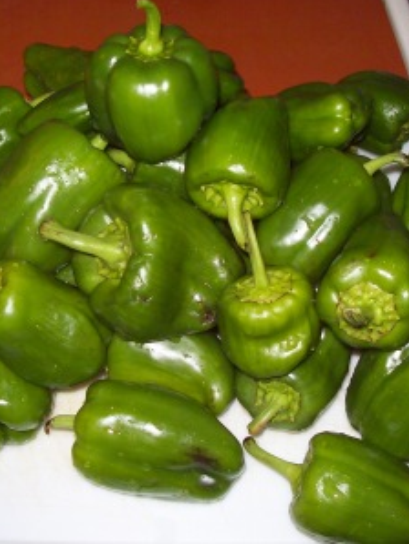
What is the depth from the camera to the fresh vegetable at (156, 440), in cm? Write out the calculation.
Edge pixels: (46, 422), (244, 465)
Actual span across the line of sight ≈ 12.1 cm
Span in the image = √((244 − 46)² + (465 − 422)²) = 203 px
Focal length ≈ 760 px
Depth = focal length × actual span ÷ span in the image = 760 × 12.1 ÷ 203 = 45.3 cm
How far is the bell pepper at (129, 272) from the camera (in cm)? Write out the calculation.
Edge pixels: (109, 190), (206, 330)
Actual span across the line of sight ≈ 10.8 cm
Span in the image = √((206 − 109)² + (330 − 190)²) = 170 px
Depth = focal length × actual span ÷ span in the image = 760 × 10.8 ÷ 170 = 48.3 cm
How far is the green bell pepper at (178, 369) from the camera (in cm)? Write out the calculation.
Edge pixels: (110, 341), (234, 383)
Actual span across the line of sight ≈ 8.2 cm
Span in the image = √((234 − 110)² + (383 − 341)²) = 131 px
Depth = focal length × actual span ÷ span in the image = 760 × 8.2 ÷ 131 = 47.6 cm
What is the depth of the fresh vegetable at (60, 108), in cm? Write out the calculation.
Edge pixels: (19, 125), (92, 125)
Actual span across the line of sight ≈ 5.6 cm
Span in the image = 92 − 19 = 73 px
Depth = focal length × actual span ÷ span in the image = 760 × 5.6 ÷ 73 = 58.3 cm
